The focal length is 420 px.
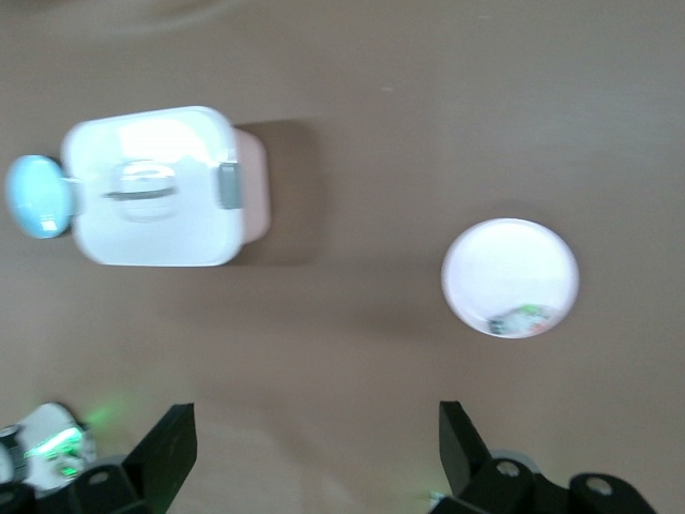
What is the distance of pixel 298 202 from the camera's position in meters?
0.74

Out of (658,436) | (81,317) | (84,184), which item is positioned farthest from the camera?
(81,317)

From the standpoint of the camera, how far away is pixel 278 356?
801mm

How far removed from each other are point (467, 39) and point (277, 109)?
1.064 feet

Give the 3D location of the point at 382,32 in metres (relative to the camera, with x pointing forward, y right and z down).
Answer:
(0.642, 0.058, -0.353)

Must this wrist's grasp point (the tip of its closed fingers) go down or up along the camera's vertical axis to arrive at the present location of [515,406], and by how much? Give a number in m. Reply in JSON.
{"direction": "down", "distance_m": 0.178}

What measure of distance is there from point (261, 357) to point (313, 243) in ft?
0.84

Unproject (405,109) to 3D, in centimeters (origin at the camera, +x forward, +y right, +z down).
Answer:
(65.0, 9.4, -23.4)

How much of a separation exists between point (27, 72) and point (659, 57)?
1.17 meters

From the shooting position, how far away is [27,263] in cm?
100.3

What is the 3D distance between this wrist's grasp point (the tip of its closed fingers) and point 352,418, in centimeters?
65.1

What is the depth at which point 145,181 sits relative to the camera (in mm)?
658

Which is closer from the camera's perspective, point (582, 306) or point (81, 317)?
point (582, 306)

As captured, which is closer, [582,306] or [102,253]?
[582,306]

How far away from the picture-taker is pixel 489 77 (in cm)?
60.3

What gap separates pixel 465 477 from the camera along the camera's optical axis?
11.8cm

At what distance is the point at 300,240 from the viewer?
74.6cm

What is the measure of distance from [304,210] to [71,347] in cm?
71.9

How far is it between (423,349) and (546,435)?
23.3cm

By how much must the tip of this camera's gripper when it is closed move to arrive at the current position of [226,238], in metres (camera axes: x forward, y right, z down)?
(0.452, -0.166, -0.091)

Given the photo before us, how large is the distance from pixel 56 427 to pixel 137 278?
0.46m

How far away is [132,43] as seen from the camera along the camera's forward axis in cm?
79.8

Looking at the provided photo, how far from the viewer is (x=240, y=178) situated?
1.973 feet

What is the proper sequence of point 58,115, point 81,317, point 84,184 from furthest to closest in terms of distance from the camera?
point 81,317 > point 58,115 > point 84,184

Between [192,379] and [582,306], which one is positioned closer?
[582,306]

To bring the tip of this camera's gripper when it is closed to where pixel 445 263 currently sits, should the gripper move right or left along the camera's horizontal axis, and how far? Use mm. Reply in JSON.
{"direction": "right", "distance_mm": 171}

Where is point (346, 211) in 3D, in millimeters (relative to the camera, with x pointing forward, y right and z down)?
(709, 1, -81)
